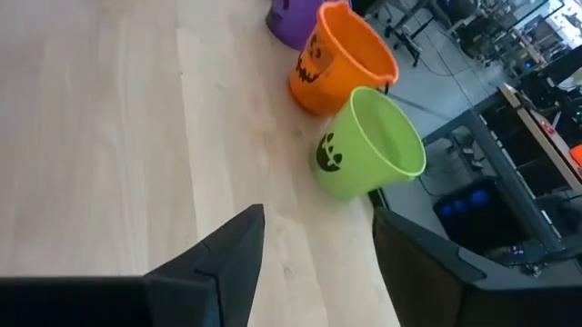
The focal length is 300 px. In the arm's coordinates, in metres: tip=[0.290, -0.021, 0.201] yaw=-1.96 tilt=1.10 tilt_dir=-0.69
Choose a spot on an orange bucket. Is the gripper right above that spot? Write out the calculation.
Orange bucket: pixel (346, 60)
Spot straight below the gripper: (181, 315)
Offset right in the picture ≈ 0.122 m
Offset up in the picture ≈ 0.315 m
Picture right, in the arm's axes = (cos(yaw), sin(yaw)) = (cos(-1.96), sin(-1.96)) = (-0.379, -0.925)
Picture up, in the arm's axes = (-sin(yaw), cos(yaw)) = (0.925, -0.379)
Move = offset right × picture right + offset up × picture up = 0.122 × (-0.379, -0.925) + 0.315 × (0.925, -0.379) = (0.245, -0.232) m
New position = tip + move = (0.290, -0.021) + (0.245, -0.232) = (0.535, -0.253) m
Distance to move = √(0.245² + (-0.232)²) = 0.337 m
Lined up (within 0.02 m)? 0.337 ≥ 0.02, so no
